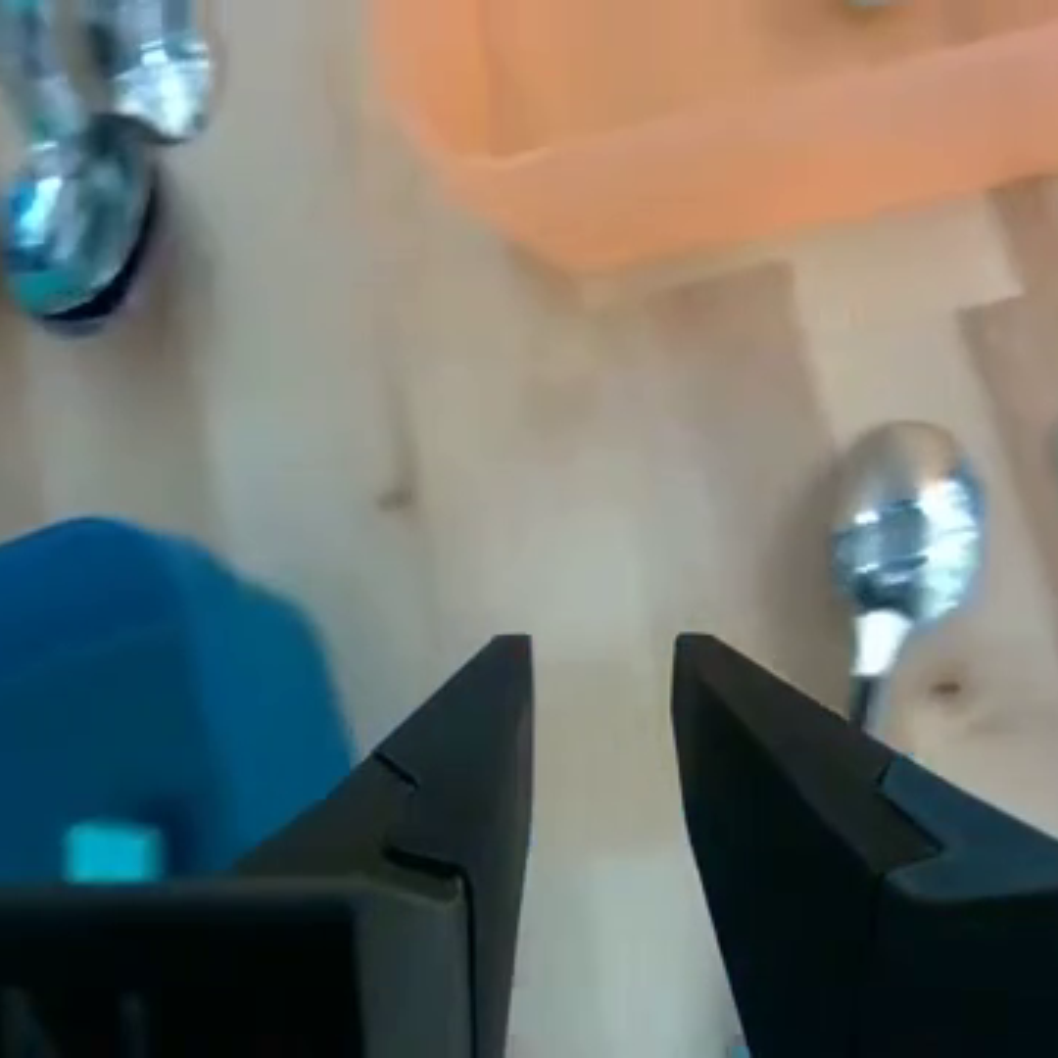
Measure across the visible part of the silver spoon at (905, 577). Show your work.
Physical span ≈ 2.7 cm
Opposite edges: (836, 577), (974, 577)
Span in pixels = 974 − 836 = 138 px
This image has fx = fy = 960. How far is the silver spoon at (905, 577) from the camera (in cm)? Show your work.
Distance from the camera = focal length × physical span ÷ span in pixels = 960 × 2.7 ÷ 138 = 18.8 cm
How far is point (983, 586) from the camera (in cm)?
18.9
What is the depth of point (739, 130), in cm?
14.4
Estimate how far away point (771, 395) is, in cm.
20.0
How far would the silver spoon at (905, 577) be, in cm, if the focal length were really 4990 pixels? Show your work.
Distance from the camera = focal length × physical span ÷ span in pixels = 4990 × 2.7 ÷ 138 = 97.6 cm
